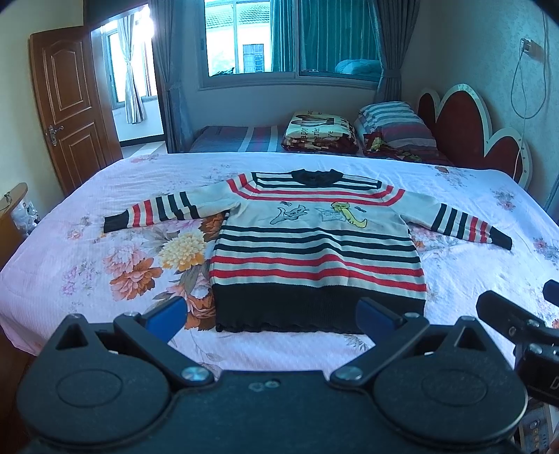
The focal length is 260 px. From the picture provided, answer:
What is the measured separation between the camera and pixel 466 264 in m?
0.478

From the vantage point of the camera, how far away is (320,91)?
2000 mm

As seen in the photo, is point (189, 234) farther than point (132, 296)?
Yes

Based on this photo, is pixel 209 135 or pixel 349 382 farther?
pixel 209 135

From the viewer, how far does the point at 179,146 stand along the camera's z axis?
2.197 metres

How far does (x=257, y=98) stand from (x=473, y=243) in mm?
2087

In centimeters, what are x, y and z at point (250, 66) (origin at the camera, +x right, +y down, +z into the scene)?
(-20.9, -163.4, 209.6)

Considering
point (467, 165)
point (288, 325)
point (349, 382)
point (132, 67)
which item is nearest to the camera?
point (349, 382)

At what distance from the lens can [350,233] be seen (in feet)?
1.881

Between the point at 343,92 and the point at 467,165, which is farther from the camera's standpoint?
the point at 343,92

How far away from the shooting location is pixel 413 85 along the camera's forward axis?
1.826m

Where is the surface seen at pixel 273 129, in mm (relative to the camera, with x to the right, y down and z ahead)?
(4, -929, 2112)

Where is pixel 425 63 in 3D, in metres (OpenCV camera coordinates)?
(1.389, -1.588, 1.663)

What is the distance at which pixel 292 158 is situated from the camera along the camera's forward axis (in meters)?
0.919

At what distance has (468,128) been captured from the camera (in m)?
1.292

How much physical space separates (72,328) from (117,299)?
0.414 metres

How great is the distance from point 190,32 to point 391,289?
8.041 feet

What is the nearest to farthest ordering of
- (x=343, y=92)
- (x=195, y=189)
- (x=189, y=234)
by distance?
(x=189, y=234), (x=195, y=189), (x=343, y=92)

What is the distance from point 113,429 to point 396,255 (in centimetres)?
55.8

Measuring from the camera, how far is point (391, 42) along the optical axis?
1585 millimetres

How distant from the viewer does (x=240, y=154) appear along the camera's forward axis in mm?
965

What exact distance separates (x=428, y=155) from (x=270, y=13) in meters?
1.903

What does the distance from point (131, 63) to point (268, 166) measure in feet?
13.209
